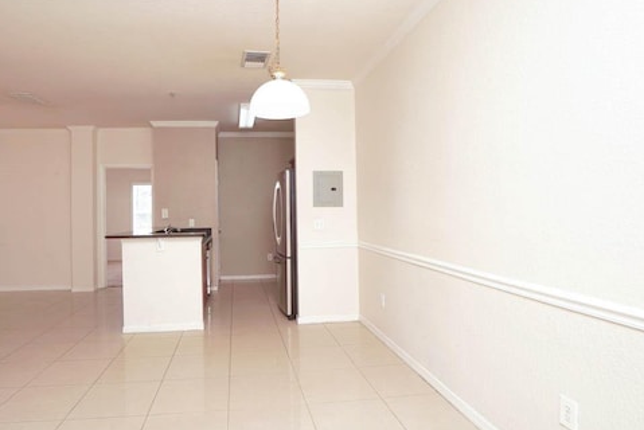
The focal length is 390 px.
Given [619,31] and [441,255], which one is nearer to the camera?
[619,31]

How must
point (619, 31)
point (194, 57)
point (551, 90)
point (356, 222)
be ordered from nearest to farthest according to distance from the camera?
1. point (619, 31)
2. point (551, 90)
3. point (194, 57)
4. point (356, 222)

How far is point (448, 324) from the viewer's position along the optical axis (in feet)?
8.66

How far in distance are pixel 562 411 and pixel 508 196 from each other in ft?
3.12

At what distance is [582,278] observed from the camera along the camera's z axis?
5.40ft

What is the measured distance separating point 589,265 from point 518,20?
1147 mm

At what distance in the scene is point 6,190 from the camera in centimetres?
588

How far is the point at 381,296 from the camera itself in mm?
3787

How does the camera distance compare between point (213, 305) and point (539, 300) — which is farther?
point (213, 305)

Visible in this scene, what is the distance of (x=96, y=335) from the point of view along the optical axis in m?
3.87

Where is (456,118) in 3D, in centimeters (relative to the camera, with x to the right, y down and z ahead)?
(80, -59, 245)

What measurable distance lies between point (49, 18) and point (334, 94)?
273cm

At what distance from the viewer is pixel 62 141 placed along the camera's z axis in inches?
237

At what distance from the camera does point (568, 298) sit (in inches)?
66.9

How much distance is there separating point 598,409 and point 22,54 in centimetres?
452

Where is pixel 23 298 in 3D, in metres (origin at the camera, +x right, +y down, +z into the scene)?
(-4.45, 1.25, 5.39)

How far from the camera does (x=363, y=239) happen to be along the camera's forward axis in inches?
166

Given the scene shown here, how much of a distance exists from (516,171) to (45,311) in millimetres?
5547

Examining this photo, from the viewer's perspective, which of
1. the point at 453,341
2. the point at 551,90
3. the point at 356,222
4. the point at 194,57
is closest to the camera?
the point at 551,90

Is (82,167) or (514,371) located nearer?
(514,371)

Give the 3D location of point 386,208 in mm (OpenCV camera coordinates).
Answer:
(557, -59, 3580)

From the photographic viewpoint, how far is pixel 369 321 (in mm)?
4137

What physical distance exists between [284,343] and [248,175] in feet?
13.2
